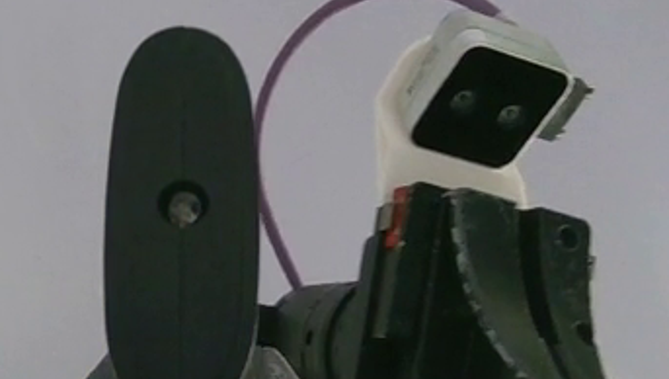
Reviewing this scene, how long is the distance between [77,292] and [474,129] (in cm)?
62.0

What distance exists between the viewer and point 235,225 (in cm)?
8.6

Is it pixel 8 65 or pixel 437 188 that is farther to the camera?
pixel 8 65

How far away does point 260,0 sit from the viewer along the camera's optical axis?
78.7cm

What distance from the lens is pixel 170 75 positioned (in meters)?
0.087

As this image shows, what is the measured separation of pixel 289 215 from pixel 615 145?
314 mm

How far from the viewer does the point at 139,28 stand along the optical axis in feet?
2.564

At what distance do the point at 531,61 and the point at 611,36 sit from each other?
58.2 centimetres

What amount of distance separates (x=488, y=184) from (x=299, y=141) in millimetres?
522

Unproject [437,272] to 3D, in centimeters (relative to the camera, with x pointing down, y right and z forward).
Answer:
(2.6, 3.0, 26.3)

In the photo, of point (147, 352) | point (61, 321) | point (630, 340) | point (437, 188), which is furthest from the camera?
point (630, 340)

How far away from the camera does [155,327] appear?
3.35 inches

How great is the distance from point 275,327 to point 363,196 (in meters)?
0.481

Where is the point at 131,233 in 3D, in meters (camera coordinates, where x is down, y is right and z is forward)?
(0.005, -0.021, 0.086)

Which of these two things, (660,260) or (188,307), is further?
(660,260)

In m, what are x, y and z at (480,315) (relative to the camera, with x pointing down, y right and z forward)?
(0.036, 0.041, 0.245)

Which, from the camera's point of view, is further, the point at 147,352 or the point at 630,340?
the point at 630,340

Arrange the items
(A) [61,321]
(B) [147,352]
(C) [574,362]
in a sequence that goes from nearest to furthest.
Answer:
(B) [147,352] → (C) [574,362] → (A) [61,321]

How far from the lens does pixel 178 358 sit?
8.5cm

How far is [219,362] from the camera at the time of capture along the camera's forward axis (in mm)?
85

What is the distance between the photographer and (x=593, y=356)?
0.825 ft

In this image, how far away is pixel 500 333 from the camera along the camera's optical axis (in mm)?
242

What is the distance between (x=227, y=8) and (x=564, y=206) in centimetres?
37.4
